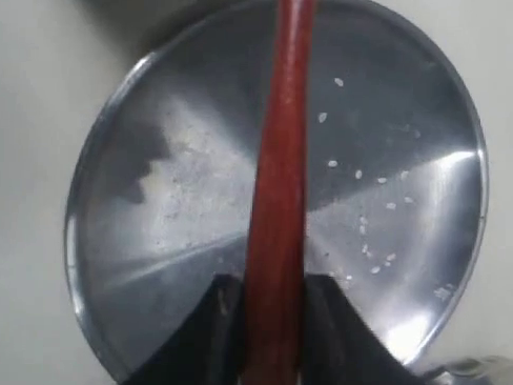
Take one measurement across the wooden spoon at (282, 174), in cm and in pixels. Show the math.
True size ≈ 1.1 cm
Edge pixels: (257, 173), (305, 176)
Apparent size = √((305 - 257)² + (176 - 173)²) = 48 px
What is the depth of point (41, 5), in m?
0.189
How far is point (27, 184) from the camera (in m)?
0.197
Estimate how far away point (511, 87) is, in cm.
28.6
